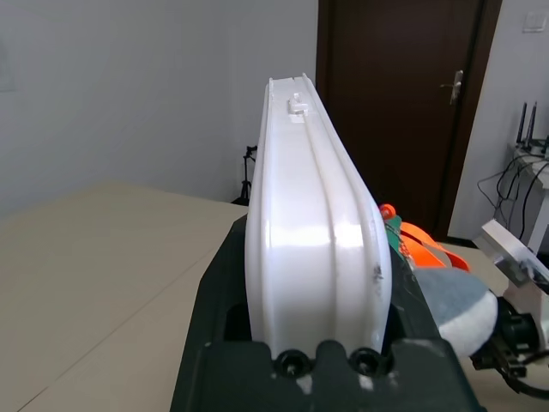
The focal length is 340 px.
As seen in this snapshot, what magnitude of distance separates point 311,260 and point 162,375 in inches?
16.01

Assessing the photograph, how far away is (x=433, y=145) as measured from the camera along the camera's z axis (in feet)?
6.67

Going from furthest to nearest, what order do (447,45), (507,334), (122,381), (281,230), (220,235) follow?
(447,45) > (220,235) > (122,381) > (507,334) > (281,230)

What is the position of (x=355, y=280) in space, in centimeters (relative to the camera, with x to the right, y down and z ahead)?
(1.7, 1.6, 7.2)

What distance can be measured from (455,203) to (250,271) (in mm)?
2339

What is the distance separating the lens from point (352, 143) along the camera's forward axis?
2186 millimetres

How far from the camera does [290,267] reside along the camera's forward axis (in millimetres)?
74

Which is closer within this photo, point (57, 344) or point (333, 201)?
point (333, 201)

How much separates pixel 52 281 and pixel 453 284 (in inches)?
22.97

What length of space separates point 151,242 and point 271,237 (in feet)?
2.18

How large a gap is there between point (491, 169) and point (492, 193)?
0.15 m

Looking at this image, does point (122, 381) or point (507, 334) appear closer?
point (507, 334)

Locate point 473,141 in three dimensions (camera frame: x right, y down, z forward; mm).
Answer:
(1159, -387, 1953)

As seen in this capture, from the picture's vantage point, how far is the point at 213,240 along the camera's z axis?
71.5 centimetres

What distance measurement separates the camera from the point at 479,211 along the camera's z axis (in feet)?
6.82

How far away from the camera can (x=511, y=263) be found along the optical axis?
26.4 cm

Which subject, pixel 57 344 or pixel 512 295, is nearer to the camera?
pixel 512 295

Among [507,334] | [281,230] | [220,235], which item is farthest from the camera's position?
[220,235]

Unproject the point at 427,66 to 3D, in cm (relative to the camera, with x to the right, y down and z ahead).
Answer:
(85.8, -79.1, 188.3)

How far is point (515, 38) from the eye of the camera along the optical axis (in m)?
1.71

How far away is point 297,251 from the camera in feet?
0.24

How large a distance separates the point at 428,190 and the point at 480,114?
1.700 ft

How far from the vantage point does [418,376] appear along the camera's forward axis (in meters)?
0.06
